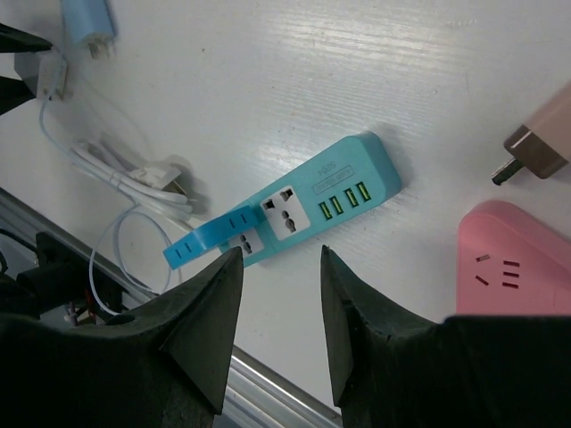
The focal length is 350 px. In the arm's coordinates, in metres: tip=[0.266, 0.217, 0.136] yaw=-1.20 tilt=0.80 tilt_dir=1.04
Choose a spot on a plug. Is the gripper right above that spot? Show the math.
Plug: pixel (540, 146)
Where the gripper would land: (365, 206)
Error right in the image ≈ 0.088 m
Error up in the image ≈ 0.043 m
Image right, in the arm's axes = (cos(yaw), sin(yaw)) = (cos(-1.20), sin(-1.20)) = (0.362, -0.932)
Image up, in the arm's axes = (-sin(yaw), cos(yaw)) = (0.932, 0.362)
Move = error right * image right + error up * image up = 0.088 * (0.362, -0.932) + 0.043 * (0.932, 0.362) = (0.072, -0.066) m
New position = tip + move = (0.266, 0.217) + (0.072, -0.066) = (0.338, 0.151) m
Distance to move = sqrt(0.072^2 + (-0.066)^2) = 0.098 m
Lined up (within 0.02 m)? 0.098 >= 0.02, so no
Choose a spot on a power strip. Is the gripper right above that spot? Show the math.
Power strip: pixel (351, 177)
Where the gripper would land: (365, 206)
Error right in the image ≈ -0.009 m
Error up in the image ≈ 0.018 m
Image right, in the arm's axes = (cos(yaw), sin(yaw)) = (cos(-1.20), sin(-1.20)) = (0.362, -0.932)
Image up, in the arm's axes = (-sin(yaw), cos(yaw)) = (0.932, 0.362)
Move = error right * image right + error up * image up = -0.009 * (0.362, -0.932) + 0.018 * (0.932, 0.362) = (0.014, 0.015) m
New position = tip + move = (0.266, 0.217) + (0.014, 0.015) = (0.280, 0.232) m
Distance to move = sqrt(0.014^2 + 0.015^2) = 0.021 m
Lined up (within 0.02 m)? 0.021 >= 0.02, so no
